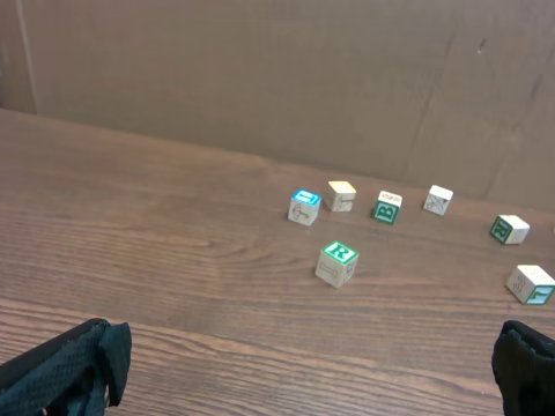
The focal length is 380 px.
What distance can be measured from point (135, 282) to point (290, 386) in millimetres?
164

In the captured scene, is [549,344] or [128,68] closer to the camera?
[549,344]

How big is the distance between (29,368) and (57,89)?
692 millimetres

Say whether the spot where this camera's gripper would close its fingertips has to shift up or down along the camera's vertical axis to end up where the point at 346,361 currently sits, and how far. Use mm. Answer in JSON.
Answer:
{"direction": "down", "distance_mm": 88}

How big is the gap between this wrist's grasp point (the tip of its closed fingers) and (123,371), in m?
0.047

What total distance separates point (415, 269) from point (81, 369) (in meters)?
0.388

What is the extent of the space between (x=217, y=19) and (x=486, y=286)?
0.497 m

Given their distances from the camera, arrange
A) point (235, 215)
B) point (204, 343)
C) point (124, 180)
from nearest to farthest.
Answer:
point (204, 343), point (235, 215), point (124, 180)

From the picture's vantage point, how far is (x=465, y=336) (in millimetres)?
336

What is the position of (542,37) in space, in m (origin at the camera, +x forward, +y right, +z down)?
(0.485, 0.359, -0.231)

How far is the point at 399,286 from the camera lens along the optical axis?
1.269ft

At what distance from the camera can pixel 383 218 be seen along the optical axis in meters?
0.492

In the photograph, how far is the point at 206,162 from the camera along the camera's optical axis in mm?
571

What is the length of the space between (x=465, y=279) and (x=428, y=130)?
0.256m

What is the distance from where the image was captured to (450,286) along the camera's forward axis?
0.396 meters

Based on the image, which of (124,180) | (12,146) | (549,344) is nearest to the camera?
(549,344)

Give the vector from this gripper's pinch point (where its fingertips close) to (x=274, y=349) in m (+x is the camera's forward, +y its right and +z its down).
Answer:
(0.202, -0.006, 0.078)

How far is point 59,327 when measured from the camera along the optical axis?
11.32 inches

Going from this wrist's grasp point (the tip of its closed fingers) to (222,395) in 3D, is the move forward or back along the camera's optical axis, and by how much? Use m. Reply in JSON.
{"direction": "forward", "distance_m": 0.163}

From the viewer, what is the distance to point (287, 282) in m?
0.366

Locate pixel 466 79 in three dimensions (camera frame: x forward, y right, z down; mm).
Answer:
(524, 272, -186)

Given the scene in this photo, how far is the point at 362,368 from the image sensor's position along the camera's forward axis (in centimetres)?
29.3

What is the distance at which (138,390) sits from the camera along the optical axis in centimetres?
25.4

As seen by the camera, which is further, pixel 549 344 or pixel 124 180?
pixel 124 180

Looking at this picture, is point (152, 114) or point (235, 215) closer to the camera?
point (235, 215)

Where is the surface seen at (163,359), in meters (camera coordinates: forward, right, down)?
(0.276, -0.083, 0.111)

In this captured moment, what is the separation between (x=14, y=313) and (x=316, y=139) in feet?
1.482
